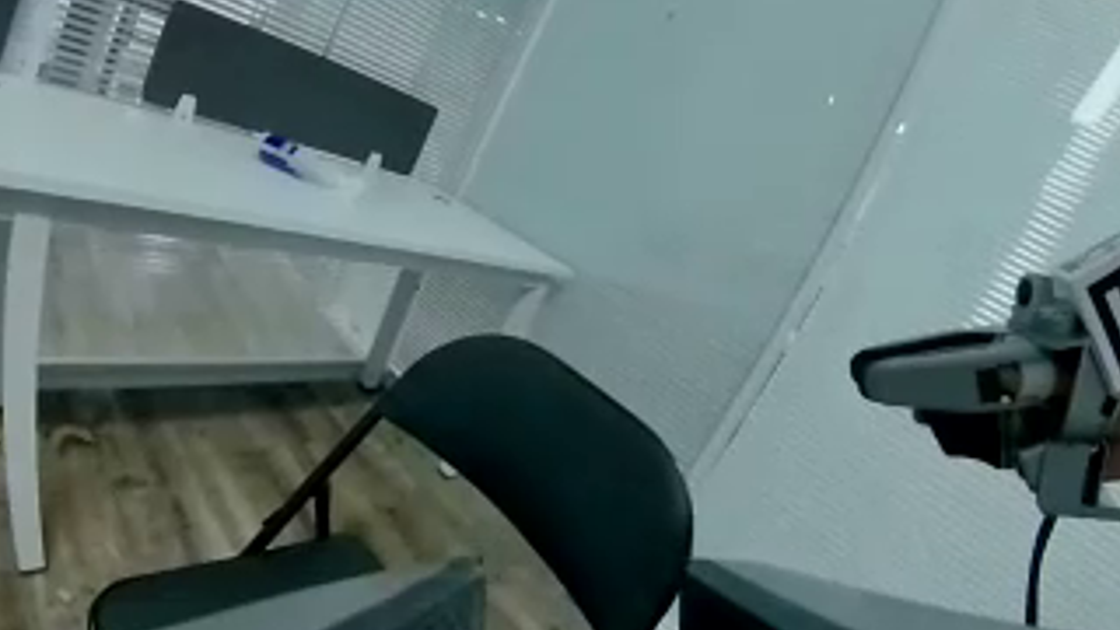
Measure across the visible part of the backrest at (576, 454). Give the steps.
Actual size ≈ 17.5 cm
Opposite edges: (513, 517), (623, 409)
Apparent size = √((623 − 513)² + (517 − 409)²) = 154 px
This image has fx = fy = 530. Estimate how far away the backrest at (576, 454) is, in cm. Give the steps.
Distance from the camera = focal length × actual size / apparent size = 530 × 17.5 / 154 = 60.2 cm
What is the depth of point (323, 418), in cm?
154.1
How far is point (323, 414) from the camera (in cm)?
155.9
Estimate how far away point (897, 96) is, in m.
1.060
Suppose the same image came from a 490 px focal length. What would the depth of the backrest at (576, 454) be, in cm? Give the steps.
Distance from the camera = focal length × actual size / apparent size = 490 × 17.5 / 154 = 55.7 cm
